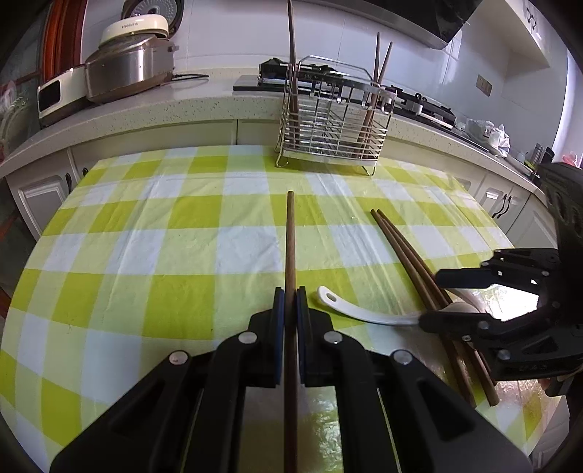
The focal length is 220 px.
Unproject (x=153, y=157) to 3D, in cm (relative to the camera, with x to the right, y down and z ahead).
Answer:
(-23.6, -14.0, 31.5)

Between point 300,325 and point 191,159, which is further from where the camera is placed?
point 191,159

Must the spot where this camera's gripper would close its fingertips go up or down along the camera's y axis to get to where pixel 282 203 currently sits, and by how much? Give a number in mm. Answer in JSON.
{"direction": "up", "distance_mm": 77}

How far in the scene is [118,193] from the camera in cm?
23.9

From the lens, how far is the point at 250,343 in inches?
3.02

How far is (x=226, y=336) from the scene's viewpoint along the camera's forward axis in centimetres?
14.1

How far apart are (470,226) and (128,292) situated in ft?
1.557

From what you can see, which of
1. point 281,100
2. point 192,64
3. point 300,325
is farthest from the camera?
point 192,64

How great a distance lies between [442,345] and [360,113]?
0.327 m

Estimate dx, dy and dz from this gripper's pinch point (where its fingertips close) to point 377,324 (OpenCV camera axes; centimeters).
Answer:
(7.0, 3.3, 3.1)

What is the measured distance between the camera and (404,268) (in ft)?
0.684

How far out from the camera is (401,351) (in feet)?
0.222

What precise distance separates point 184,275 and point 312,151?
232 mm

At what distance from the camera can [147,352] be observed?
4.70 inches

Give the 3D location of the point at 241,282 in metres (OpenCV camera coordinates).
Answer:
(-0.040, 0.035, 0.175)

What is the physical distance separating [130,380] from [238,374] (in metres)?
0.113

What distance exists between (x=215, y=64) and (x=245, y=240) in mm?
848

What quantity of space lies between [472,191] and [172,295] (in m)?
0.817

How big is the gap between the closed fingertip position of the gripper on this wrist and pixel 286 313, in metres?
0.016

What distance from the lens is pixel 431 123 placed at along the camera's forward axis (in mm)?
448

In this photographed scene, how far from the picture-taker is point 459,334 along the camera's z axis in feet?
0.345

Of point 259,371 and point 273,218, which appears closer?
point 259,371

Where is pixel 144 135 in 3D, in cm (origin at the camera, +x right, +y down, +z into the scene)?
(-26.1, -18.6, 30.8)

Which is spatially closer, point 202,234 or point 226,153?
point 202,234

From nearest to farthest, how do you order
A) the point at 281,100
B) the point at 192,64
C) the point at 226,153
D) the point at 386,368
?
the point at 386,368, the point at 281,100, the point at 226,153, the point at 192,64

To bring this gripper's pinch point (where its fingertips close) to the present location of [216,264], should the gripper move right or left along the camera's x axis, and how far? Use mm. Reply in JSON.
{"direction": "left", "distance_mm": 63}

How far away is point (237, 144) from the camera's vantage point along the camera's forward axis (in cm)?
37.0
